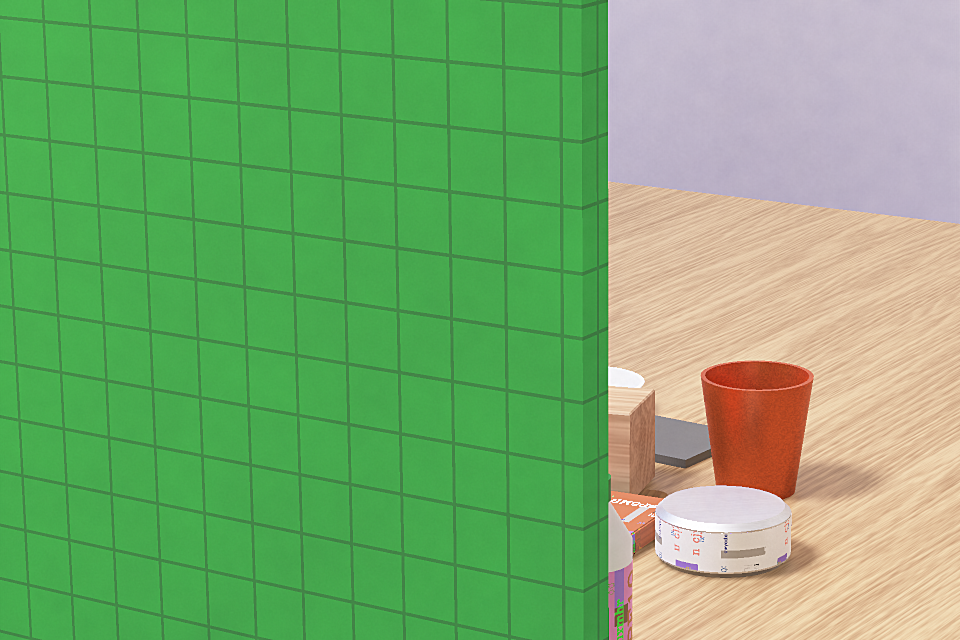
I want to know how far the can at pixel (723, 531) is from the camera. 1.83 meters
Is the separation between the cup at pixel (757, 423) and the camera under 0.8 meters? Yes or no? no
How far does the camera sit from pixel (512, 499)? 1.22 meters
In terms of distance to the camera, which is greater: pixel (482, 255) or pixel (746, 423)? pixel (746, 423)
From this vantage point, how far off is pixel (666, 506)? 1.87 meters
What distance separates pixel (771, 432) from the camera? 1.97 meters
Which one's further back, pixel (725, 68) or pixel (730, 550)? pixel (725, 68)
